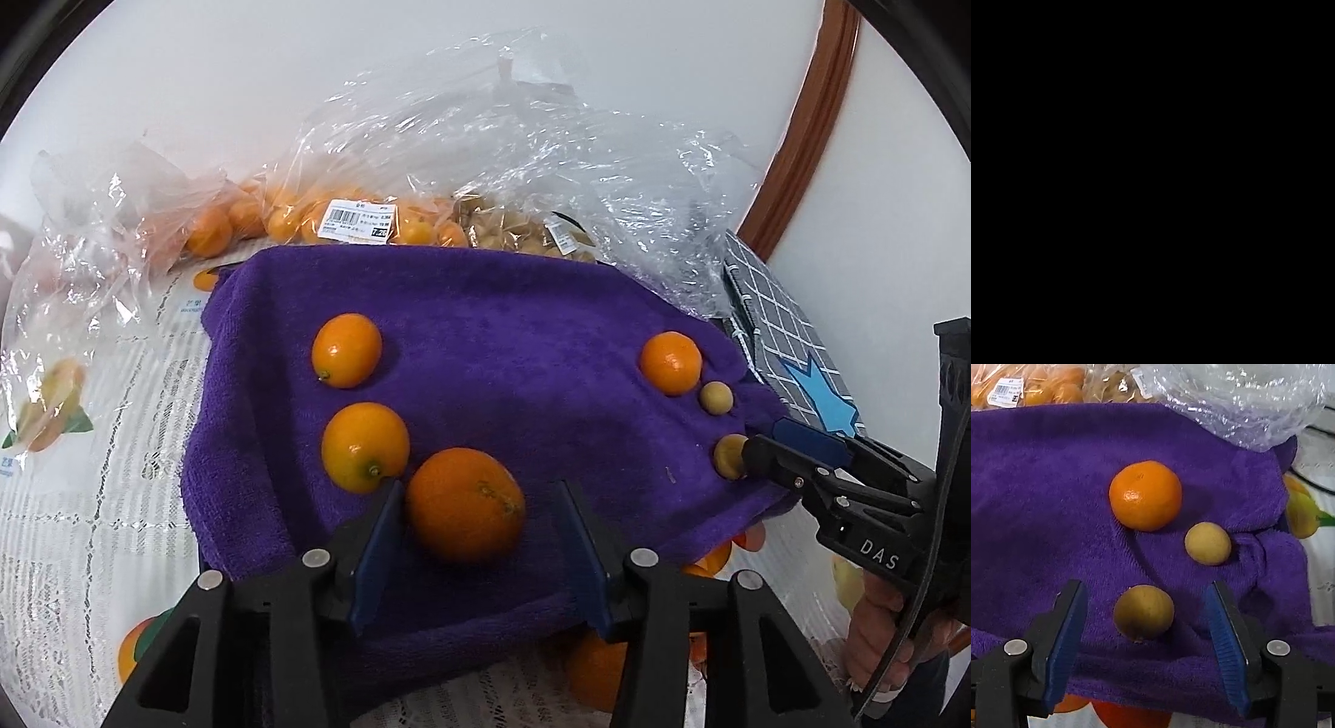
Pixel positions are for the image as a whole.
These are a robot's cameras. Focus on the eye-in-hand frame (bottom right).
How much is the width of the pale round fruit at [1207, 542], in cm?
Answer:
2.6 cm
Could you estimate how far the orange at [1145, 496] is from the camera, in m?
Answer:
0.171 m
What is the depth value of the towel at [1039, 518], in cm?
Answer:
20.2 cm
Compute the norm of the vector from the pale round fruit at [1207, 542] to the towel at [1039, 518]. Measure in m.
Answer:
0.112 m
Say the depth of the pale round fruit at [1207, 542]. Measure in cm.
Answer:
16.2 cm
